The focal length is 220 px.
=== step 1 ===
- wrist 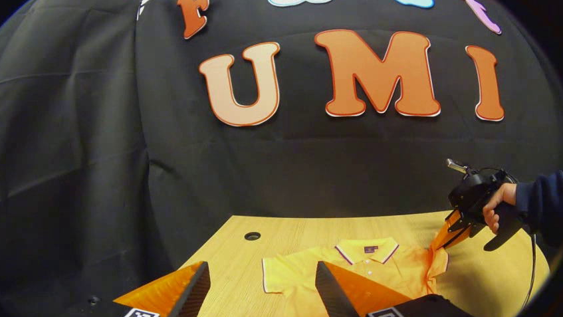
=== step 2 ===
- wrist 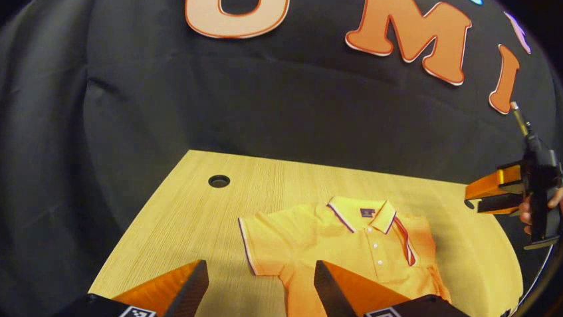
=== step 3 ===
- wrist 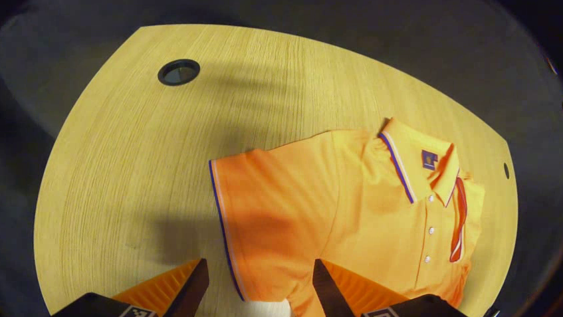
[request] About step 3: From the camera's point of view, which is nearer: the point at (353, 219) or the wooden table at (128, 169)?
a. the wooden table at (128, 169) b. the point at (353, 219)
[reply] a
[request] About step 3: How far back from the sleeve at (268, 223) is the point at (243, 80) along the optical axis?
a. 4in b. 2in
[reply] b
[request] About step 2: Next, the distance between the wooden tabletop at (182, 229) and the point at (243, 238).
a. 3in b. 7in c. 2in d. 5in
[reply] d
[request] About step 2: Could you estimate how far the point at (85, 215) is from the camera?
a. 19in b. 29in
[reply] a
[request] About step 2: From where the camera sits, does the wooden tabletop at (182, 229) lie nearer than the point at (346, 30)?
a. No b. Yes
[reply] b
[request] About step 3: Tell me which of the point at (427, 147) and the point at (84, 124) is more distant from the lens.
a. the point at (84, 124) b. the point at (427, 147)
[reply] b
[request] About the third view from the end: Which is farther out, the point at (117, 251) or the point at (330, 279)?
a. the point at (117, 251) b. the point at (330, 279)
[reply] a
